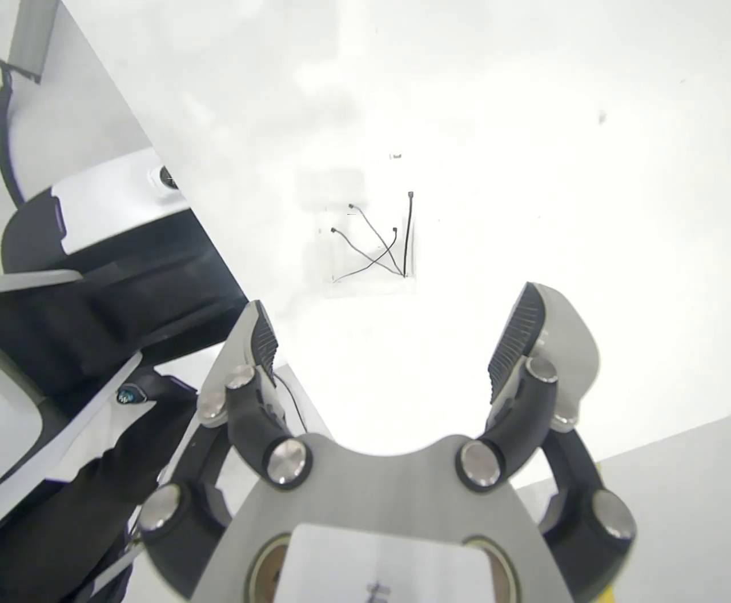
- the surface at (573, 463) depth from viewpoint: 70 mm
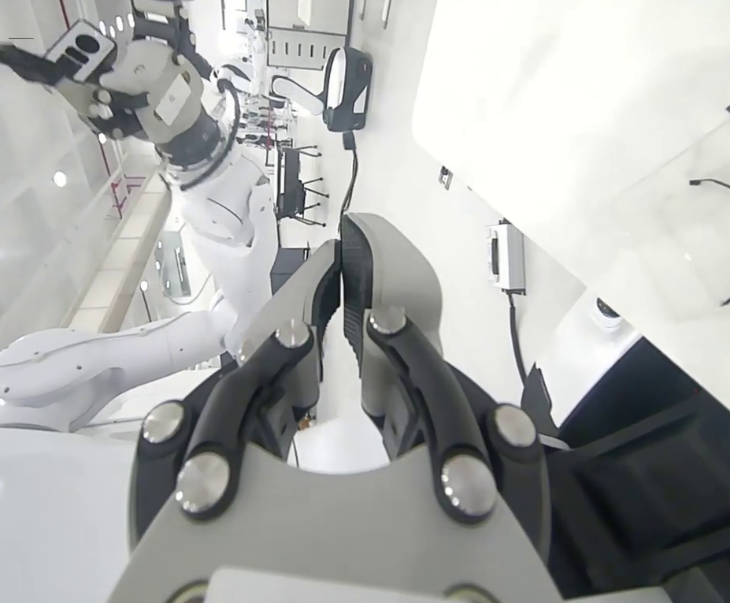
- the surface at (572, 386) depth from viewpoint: 759 mm
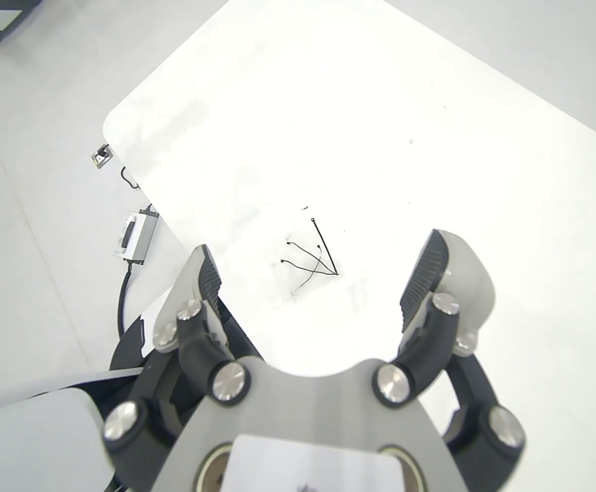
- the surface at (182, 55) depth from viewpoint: 462 mm
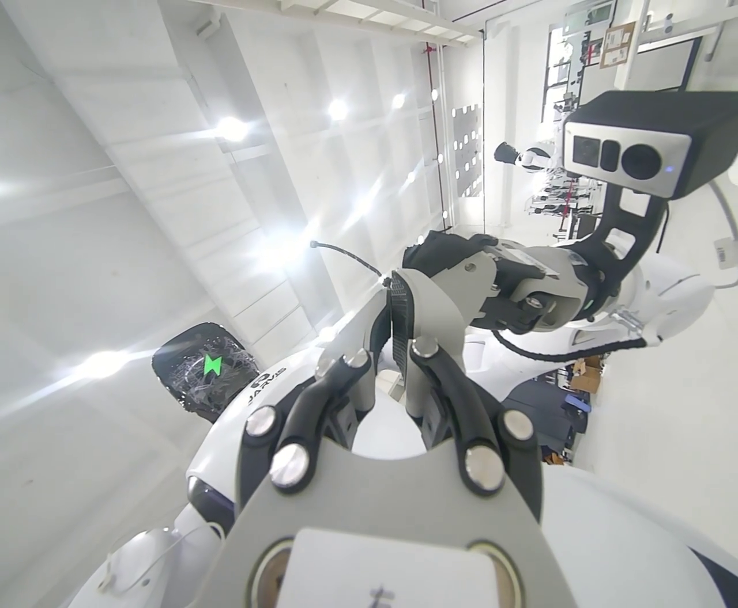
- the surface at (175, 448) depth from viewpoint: 3831 mm
